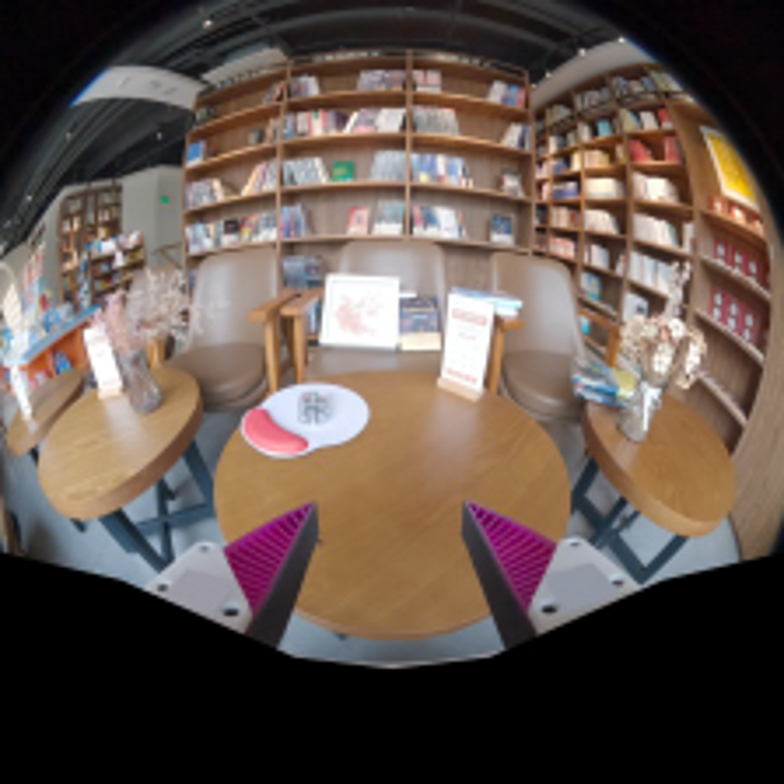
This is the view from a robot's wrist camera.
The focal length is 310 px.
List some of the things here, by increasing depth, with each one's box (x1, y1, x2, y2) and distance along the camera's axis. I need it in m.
round wooden side table: [217, 371, 570, 640]; 0.332 m
glass vase: [616, 378, 665, 441]; 0.517 m
glass vase: [119, 350, 161, 413]; 0.529 m
white sign stand: [438, 294, 494, 402]; 0.630 m
brown leather chair: [168, 248, 294, 413]; 1.095 m
book: [399, 298, 441, 350]; 1.165 m
framed picture: [318, 273, 399, 350]; 1.166 m
brown leather chair: [490, 252, 620, 420]; 1.184 m
brown leather chair: [284, 238, 448, 382]; 1.202 m
book: [332, 161, 354, 182]; 1.759 m
book: [490, 214, 514, 245]; 1.888 m
book: [346, 206, 371, 234]; 2.003 m

